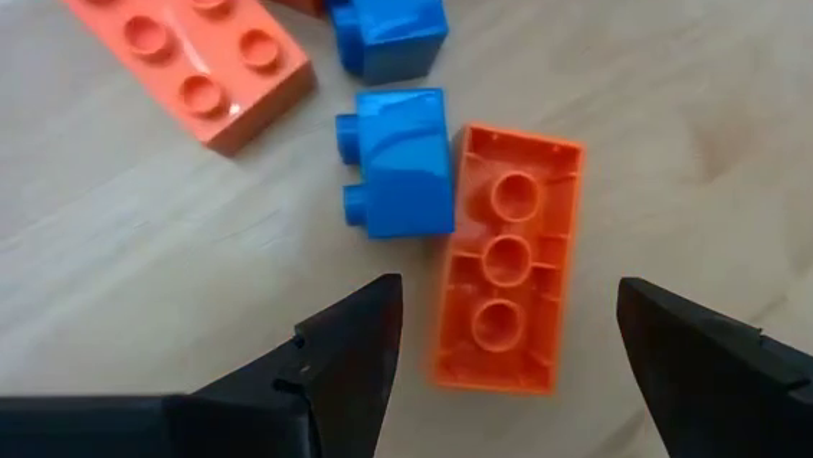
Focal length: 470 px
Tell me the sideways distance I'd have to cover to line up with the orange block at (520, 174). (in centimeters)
Right 0.3 cm
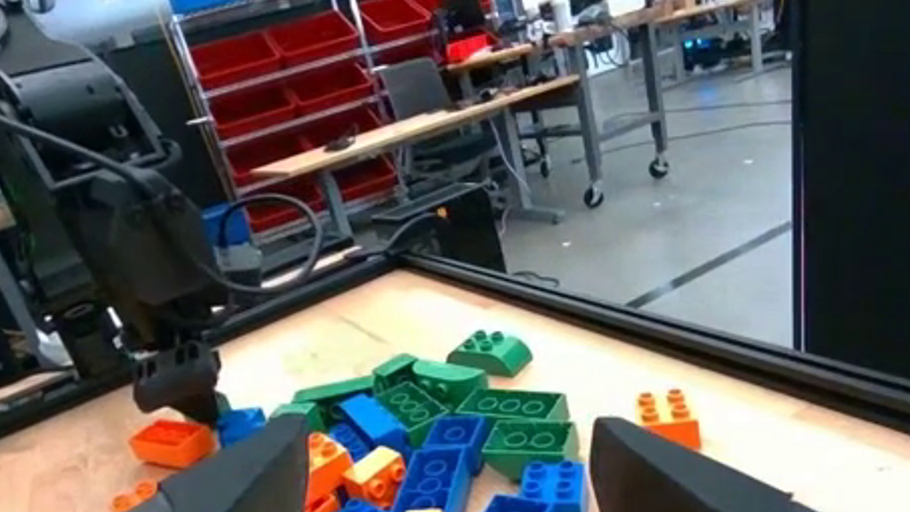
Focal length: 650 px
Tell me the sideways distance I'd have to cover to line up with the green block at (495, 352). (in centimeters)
Right 6.4 cm
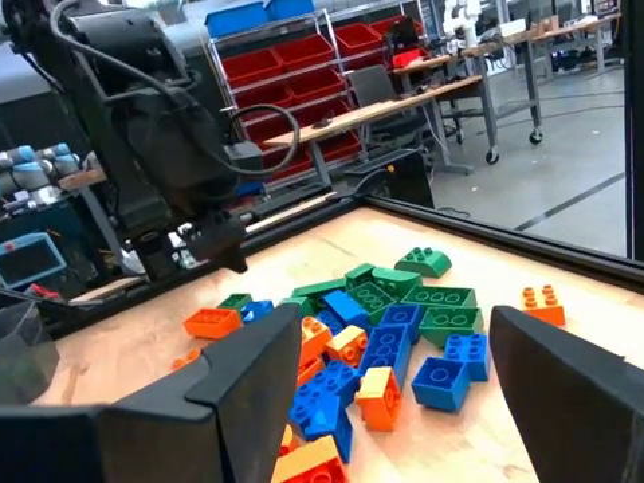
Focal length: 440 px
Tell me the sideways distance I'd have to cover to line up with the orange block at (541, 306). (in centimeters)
Right 14.0 cm
